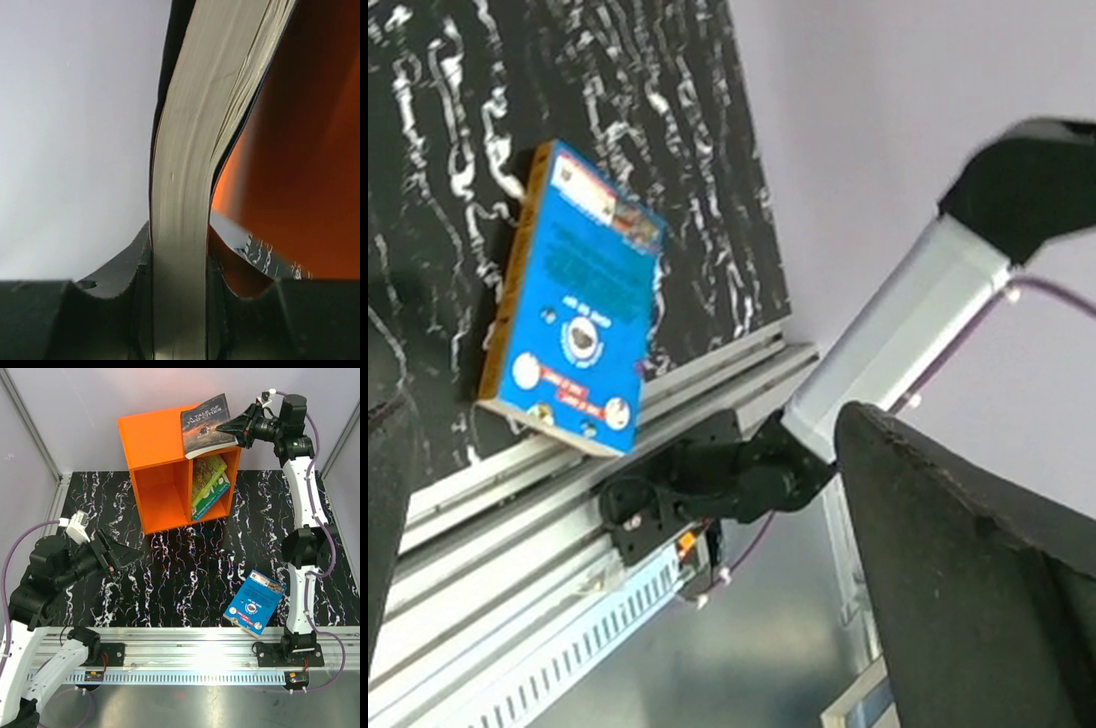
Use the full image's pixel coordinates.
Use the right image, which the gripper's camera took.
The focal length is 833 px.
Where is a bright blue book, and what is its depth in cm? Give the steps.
Pixel: (577, 301)
Opposite edges: (553, 435), (600, 173)
Apparent size = sqrt((600 - 553)^2 + (435 - 173)^2) = 266 px
Physical size ≈ 20.1 cm
Depth = focal length * physical size / apparent size = 833 * 20.1 / 266 = 62.9 cm
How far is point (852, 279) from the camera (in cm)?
90.3
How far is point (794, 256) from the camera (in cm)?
93.0
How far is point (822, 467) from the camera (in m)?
0.587
